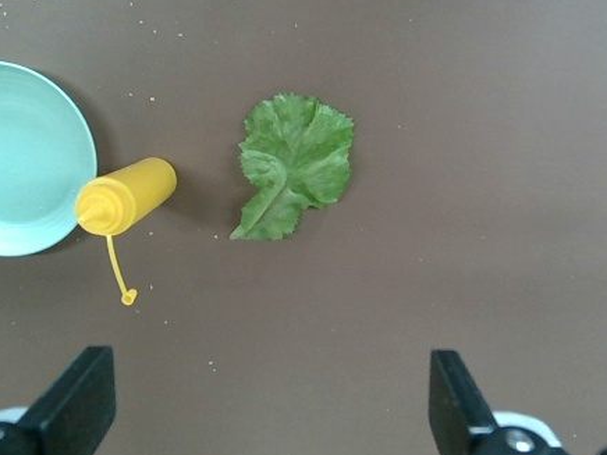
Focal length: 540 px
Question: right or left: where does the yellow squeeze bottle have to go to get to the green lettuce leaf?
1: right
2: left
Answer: 1

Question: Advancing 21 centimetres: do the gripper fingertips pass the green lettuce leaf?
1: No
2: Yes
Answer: 1

